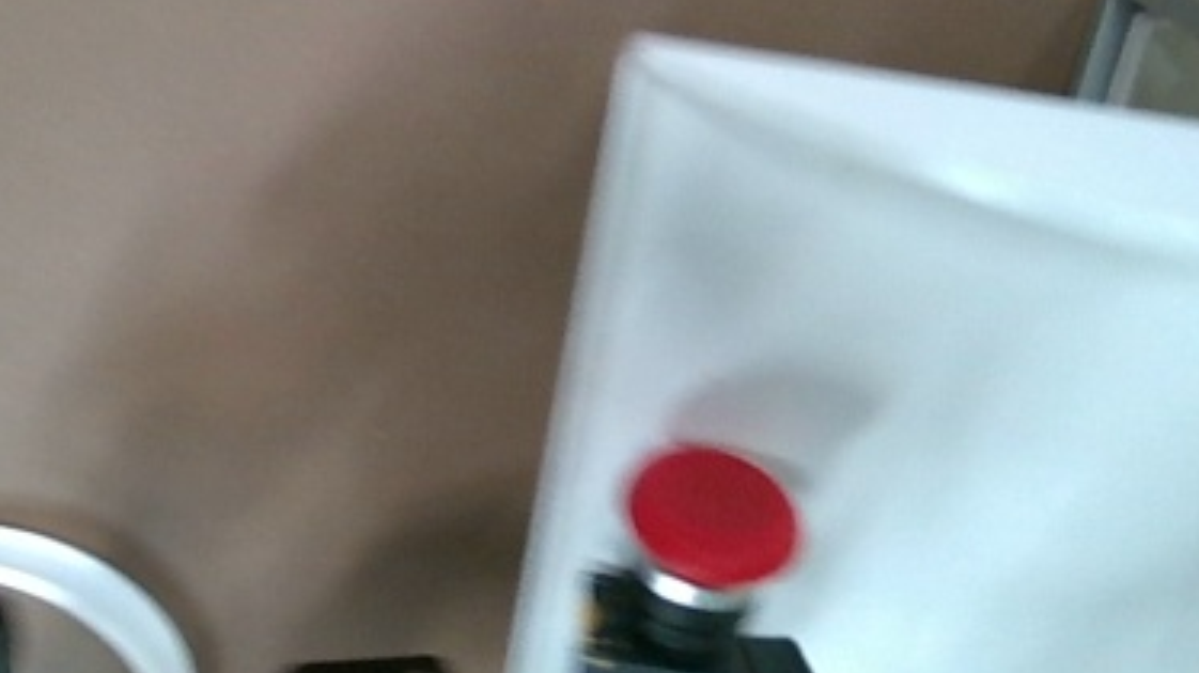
**Edge to edge, how wide is the button at (706, 549)?
a) 0.037 m b) 0.064 m**
a) 0.037 m

**Depth to the button at (706, 549), please.
a) 0.554 m b) 0.123 m c) 0.058 m d) 0.261 m**
d) 0.261 m

